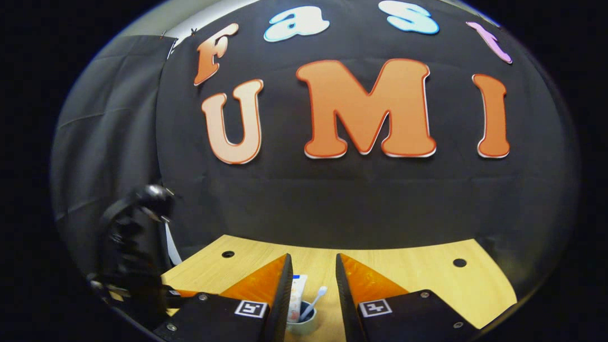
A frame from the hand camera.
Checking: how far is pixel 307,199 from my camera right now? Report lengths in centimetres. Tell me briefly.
Pixel 307,199 lies at roughly 56.0 centimeters from the camera.
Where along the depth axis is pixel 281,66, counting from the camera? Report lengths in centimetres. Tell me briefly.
The z-distance from the camera to pixel 281,66 is 47.1 centimeters.
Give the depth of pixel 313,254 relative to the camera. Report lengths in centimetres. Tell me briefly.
In this image, the depth of pixel 313,254 is roughly 56.4 centimeters.
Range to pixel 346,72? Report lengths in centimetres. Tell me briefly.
Looking through the camera, pixel 346,72 is about 41.7 centimeters away.
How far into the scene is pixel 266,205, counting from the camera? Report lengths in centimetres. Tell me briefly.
The depth of pixel 266,205 is 61.9 centimeters.
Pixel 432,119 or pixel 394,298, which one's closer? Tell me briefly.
Measured from the camera, the closer of pixel 394,298 and pixel 432,119 is pixel 394,298.
